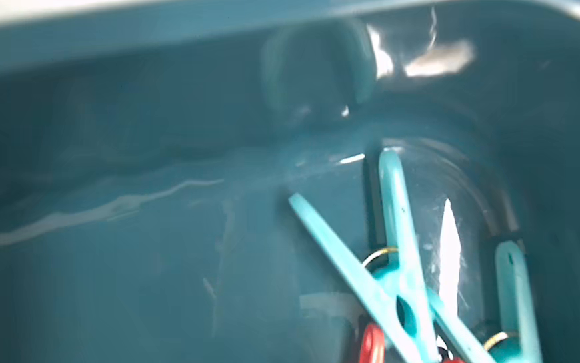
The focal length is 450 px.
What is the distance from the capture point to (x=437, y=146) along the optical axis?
0.405ft

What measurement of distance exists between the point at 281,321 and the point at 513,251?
6.9cm

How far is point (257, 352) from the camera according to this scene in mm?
121

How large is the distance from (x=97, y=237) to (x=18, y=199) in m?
0.017

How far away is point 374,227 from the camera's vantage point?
0.124 m

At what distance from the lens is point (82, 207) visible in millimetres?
118

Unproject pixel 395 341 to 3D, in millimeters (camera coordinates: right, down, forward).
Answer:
(29, 41, 116)

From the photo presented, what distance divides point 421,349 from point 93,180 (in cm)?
9.1

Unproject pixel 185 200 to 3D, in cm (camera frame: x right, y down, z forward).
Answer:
(-2.5, 0.5, 12.1)

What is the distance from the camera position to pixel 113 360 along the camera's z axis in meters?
0.118

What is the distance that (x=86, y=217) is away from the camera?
0.119m

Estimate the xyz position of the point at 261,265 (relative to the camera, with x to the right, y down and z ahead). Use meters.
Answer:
(-0.006, 0.021, 0.122)

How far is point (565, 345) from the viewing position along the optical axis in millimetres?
115

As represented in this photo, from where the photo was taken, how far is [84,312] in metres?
0.118

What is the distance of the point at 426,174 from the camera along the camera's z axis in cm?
12.4

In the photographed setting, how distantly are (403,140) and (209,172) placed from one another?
52 millimetres

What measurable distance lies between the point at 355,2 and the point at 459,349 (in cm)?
9.2
